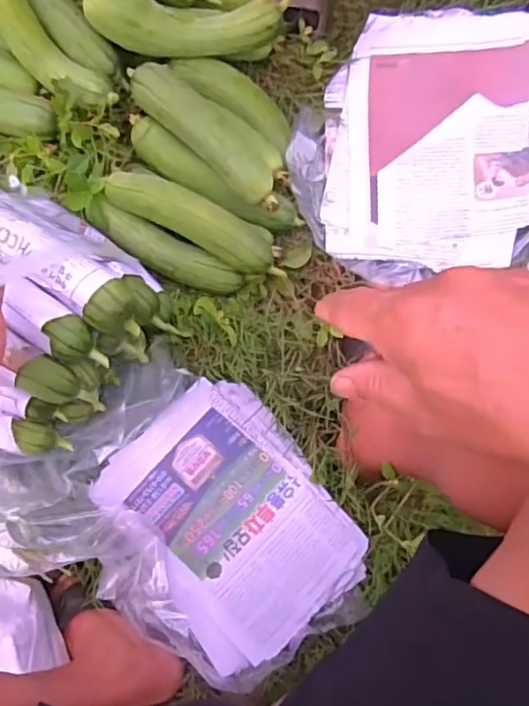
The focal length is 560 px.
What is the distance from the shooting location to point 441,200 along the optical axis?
75.4 cm

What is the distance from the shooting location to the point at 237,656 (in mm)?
626

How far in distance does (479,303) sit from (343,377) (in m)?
0.09

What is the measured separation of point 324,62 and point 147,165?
10.48 inches

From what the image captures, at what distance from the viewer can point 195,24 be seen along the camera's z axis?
0.73 metres

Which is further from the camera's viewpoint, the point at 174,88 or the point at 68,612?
the point at 174,88

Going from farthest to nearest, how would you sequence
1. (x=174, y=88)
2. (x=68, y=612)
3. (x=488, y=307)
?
(x=174, y=88) > (x=68, y=612) > (x=488, y=307)

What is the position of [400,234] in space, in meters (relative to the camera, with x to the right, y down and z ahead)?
(0.167, -0.146, 0.743)

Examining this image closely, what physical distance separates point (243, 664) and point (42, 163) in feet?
2.22

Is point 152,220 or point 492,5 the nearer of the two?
point 152,220

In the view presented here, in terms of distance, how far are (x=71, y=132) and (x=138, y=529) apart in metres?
0.51

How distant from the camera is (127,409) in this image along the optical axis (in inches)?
25.86

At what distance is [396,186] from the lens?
760 millimetres

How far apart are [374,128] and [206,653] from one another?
0.69m

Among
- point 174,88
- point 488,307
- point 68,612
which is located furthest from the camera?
point 174,88

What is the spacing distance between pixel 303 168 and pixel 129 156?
0.23 metres

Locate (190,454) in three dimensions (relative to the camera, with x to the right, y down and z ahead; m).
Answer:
(-0.094, 0.127, 0.679)

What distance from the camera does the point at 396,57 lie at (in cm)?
76.8

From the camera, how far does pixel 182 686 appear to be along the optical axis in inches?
24.16

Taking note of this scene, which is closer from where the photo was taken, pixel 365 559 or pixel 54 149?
pixel 365 559

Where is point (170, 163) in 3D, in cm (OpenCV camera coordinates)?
(-12.2, -23.6, 72.1)

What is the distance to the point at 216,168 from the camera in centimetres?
69.8

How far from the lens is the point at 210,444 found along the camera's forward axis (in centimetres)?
68.1
